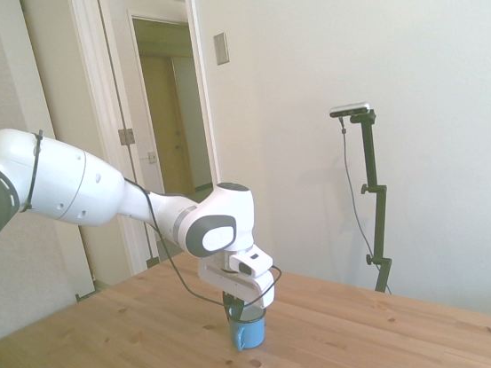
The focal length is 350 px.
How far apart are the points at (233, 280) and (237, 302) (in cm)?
6.0
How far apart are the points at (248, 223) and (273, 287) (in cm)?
15.0
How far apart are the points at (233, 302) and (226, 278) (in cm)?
6.3
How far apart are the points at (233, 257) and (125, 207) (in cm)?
23.5
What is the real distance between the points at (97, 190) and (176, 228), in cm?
20.3
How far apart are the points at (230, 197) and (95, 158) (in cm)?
26.2
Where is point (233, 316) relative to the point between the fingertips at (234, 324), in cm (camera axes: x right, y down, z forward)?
-0.2, -2.6, -2.4
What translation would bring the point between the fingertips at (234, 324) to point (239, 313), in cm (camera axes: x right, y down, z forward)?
1.1, -3.2, -2.2
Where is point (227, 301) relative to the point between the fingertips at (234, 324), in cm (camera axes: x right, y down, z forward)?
-1.6, -5.9, -2.4
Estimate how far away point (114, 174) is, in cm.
51.8
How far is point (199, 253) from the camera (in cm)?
65.3
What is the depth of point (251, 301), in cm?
75.4
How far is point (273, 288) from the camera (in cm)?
74.4
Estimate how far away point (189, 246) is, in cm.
64.6
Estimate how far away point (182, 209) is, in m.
0.681
